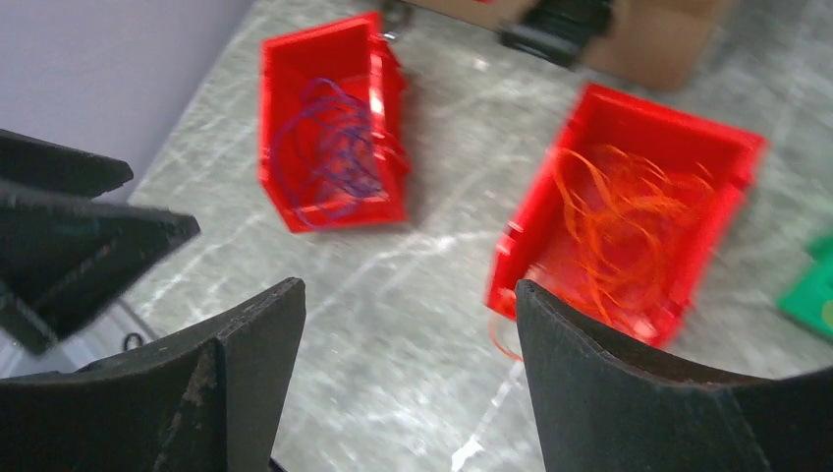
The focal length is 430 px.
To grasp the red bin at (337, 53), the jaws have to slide left.
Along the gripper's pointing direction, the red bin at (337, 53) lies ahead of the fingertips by 317 mm.
